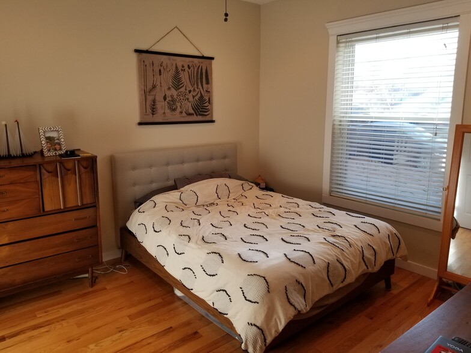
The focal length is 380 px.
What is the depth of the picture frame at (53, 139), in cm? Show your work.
Edge pixels: (49, 126), (54, 155)
Actual size ≈ 23.0 cm
Size in pixels = √((54 - 49)² + (155 - 126)²) = 29 px
Depth = focal length · actual size / size in pixels = 380 · 23.0 / 29 = 301.4 cm
